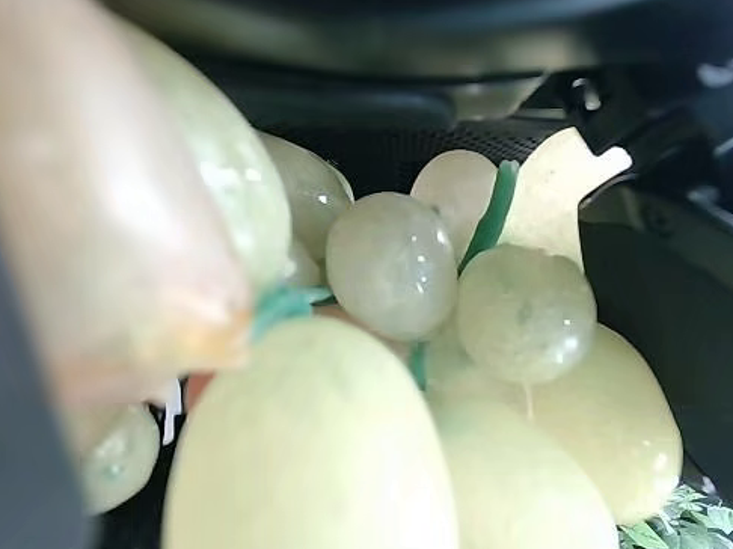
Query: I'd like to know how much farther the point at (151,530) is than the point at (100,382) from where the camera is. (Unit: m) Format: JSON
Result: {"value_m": 0.045}
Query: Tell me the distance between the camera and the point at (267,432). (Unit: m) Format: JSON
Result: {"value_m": 0.063}
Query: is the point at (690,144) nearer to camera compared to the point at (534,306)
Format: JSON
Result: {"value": true}
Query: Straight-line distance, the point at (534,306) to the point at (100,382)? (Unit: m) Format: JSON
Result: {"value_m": 0.061}
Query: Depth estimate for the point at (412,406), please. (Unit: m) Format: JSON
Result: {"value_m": 0.069}
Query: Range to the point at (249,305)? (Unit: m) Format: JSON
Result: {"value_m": 0.062}
